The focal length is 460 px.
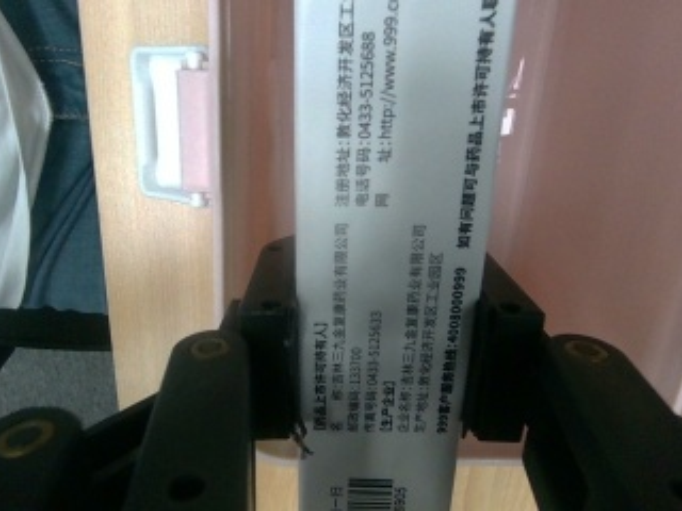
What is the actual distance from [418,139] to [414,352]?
0.04m

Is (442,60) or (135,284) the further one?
(135,284)

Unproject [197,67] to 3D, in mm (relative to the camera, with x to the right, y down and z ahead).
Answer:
(-37, -49, 118)

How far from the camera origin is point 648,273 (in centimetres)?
17.7

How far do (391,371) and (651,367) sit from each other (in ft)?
0.45

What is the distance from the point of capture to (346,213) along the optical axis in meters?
0.07

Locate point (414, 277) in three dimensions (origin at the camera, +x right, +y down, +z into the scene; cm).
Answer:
(1.2, 0.4, 7.6)

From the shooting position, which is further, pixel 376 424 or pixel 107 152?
pixel 107 152

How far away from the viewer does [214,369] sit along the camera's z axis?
6.6 centimetres

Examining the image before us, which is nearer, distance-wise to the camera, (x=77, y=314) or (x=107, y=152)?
(x=107, y=152)

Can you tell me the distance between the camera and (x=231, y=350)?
2.78 inches

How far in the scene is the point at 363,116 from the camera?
0.223 feet

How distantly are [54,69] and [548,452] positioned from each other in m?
0.30

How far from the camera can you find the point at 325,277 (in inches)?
2.96

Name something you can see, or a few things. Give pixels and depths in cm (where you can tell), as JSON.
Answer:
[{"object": "white latch", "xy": [175, 122]}, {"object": "carton", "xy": [393, 160], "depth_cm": 7.0}, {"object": "pink box floor", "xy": [616, 160], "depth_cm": 20.0}]

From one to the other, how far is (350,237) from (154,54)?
0.325 feet

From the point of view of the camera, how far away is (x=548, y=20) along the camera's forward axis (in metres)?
0.23

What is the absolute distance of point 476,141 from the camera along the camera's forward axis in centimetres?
7.0
